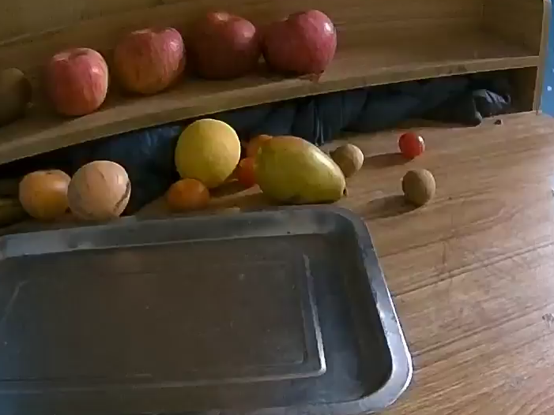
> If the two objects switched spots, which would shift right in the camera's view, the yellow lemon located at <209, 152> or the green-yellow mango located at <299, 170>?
the yellow lemon
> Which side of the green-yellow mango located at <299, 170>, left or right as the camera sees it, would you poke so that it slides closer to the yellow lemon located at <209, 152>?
right
